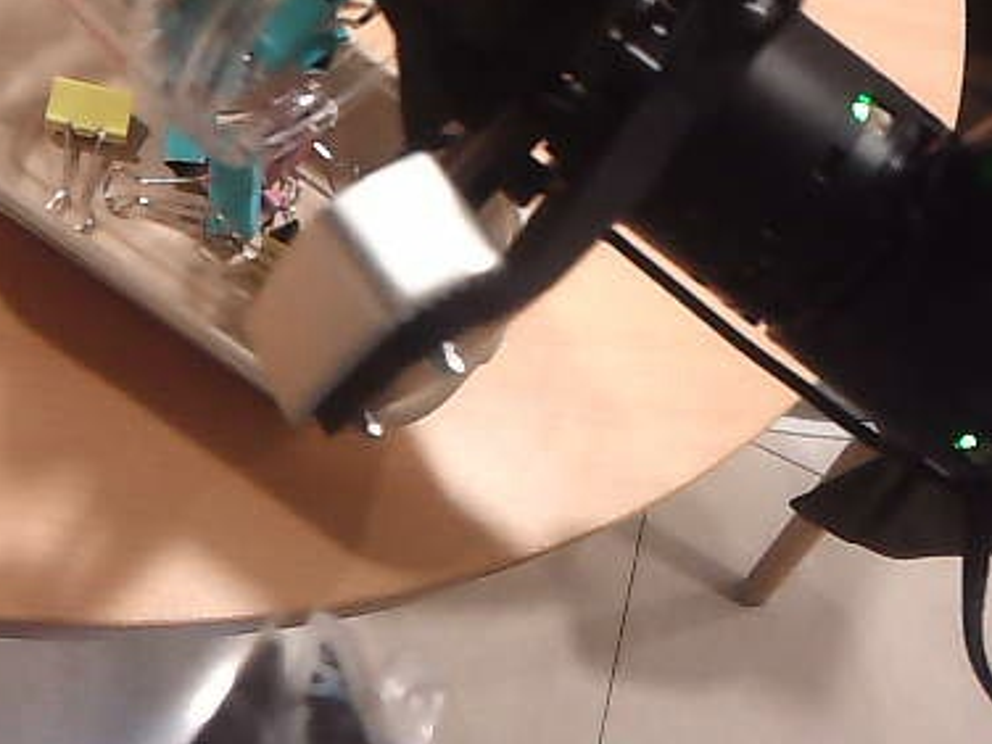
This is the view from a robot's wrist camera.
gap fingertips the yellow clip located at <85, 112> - 30.5 cm
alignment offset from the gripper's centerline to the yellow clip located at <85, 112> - 9.3 cm to the left; 7.9 cm down
